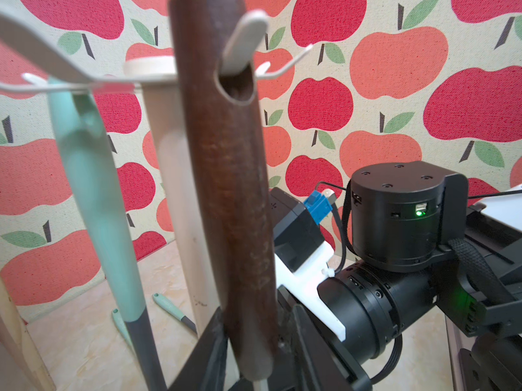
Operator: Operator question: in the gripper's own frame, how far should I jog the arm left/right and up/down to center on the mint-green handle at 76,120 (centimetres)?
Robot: 6.4 to the left, 7.4 up
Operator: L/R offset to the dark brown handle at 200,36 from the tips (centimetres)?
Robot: 1.2 to the left
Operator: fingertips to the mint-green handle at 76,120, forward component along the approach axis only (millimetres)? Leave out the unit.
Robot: 16
